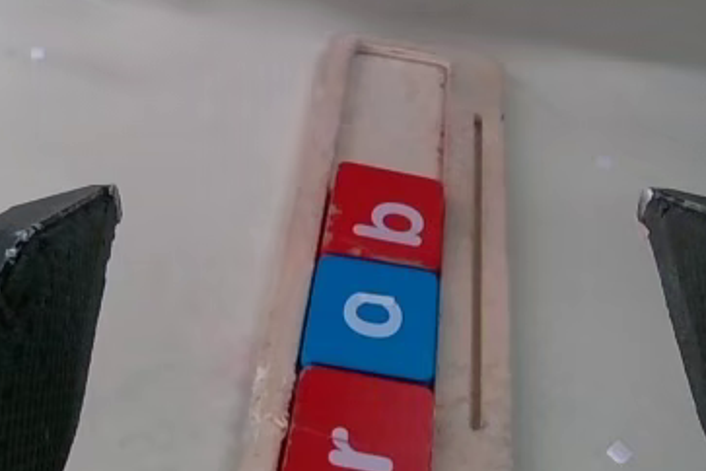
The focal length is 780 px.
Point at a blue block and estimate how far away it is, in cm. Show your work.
Pixel: (374, 310)
Edges: (307, 308), (436, 327)
Size in the image = √((436 − 307)² + (327 − 308)²) = 130 px
Physical size ≈ 3.1 cm
Distance from the camera = focal length × physical size ÷ size in the image = 780 × 3.1 ÷ 130 = 18.6 cm
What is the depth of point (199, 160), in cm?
22.6
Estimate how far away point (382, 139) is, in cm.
23.7
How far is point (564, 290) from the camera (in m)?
0.209
